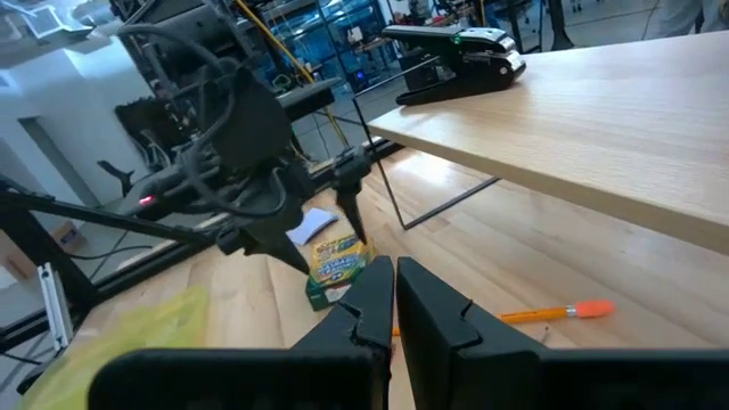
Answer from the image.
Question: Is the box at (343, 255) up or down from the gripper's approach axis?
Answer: down

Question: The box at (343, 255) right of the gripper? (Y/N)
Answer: N

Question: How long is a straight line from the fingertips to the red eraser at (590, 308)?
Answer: approx. 23.5 cm

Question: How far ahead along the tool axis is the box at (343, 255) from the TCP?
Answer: approx. 26.6 cm

